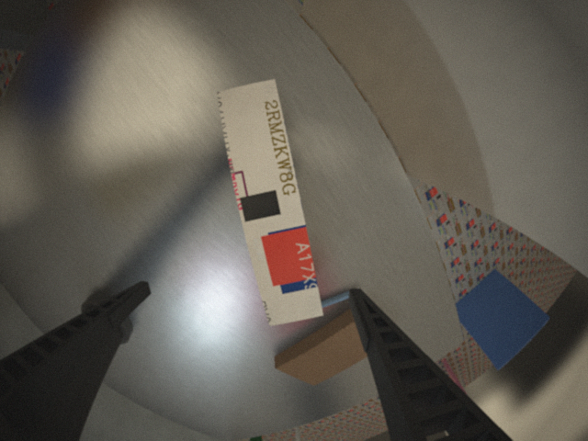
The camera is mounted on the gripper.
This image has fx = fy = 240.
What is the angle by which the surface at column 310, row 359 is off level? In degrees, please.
0
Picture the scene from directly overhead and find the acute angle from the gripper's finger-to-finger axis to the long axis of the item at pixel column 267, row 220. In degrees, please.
81
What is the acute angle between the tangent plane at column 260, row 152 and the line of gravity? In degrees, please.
75
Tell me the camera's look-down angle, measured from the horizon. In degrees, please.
67
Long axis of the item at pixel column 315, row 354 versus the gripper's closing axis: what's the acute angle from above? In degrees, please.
40
